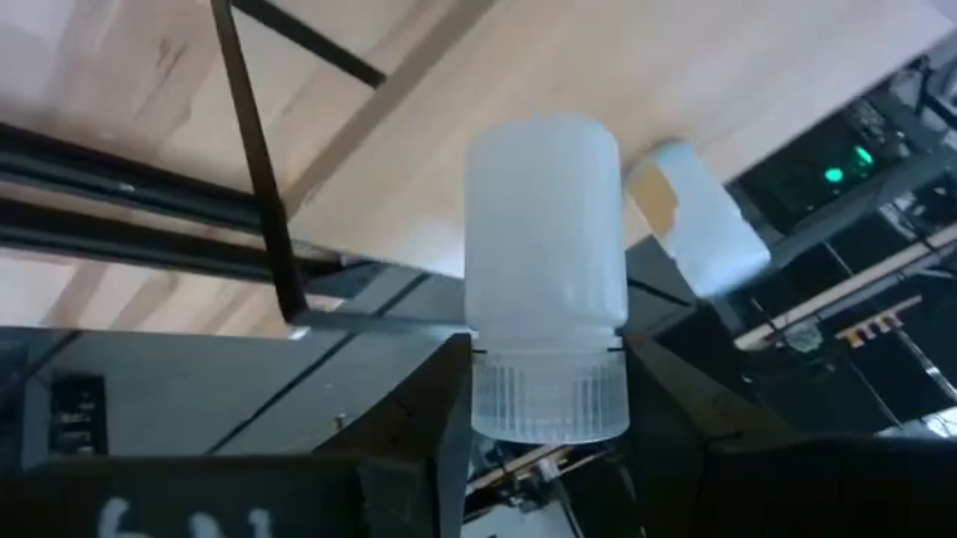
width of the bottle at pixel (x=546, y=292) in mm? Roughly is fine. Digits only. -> 33
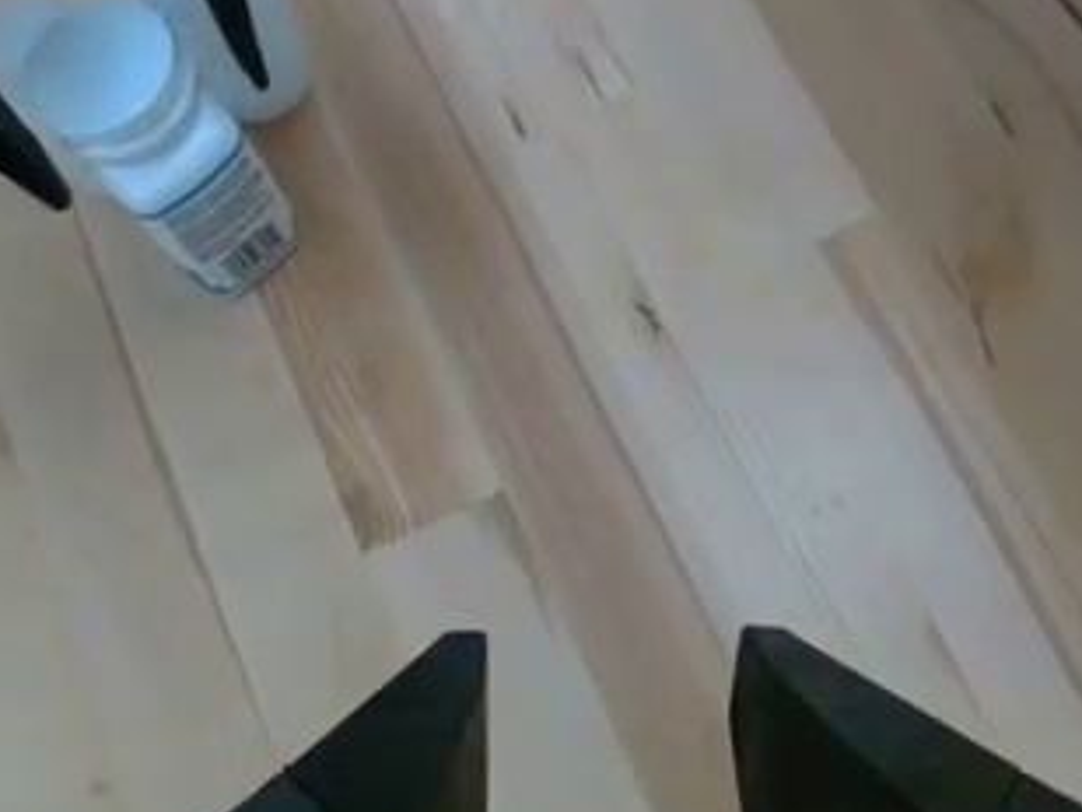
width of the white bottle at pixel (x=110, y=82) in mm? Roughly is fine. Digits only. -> 35
